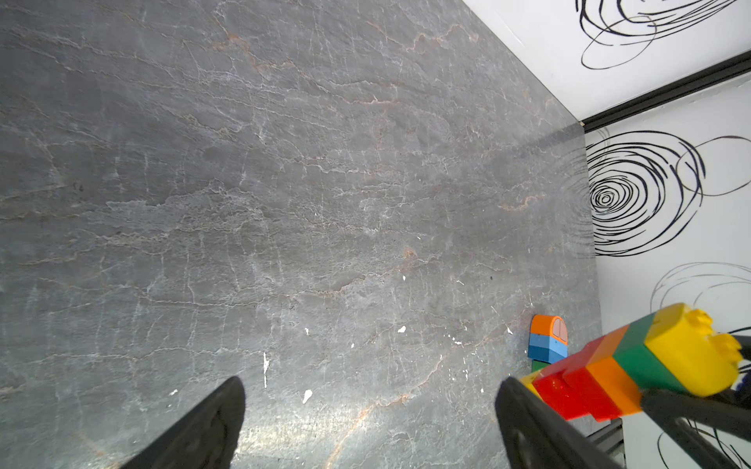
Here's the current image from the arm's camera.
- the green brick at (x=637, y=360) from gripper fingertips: 6.9 in
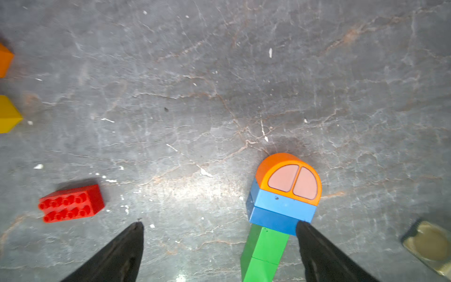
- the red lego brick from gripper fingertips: 7.7 in
